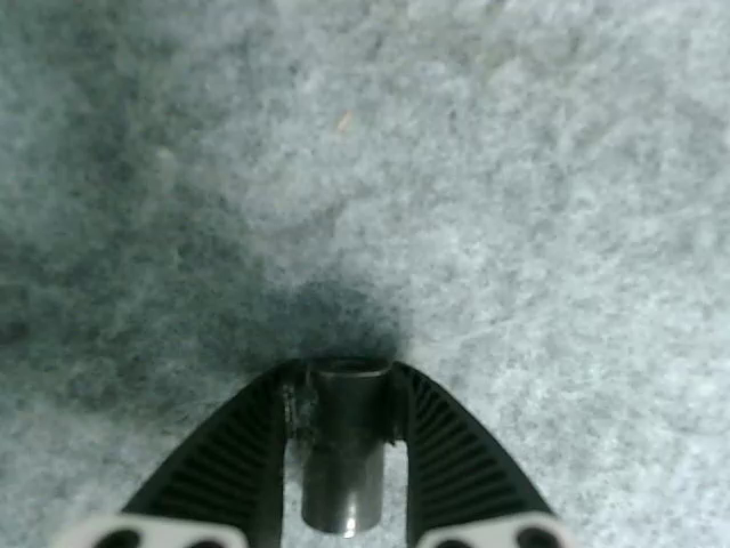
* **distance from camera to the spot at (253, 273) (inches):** 4
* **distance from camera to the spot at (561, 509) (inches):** 5
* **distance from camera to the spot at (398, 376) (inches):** 4
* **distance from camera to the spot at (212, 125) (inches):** 4
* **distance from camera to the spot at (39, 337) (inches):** 4
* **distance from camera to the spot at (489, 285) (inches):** 4
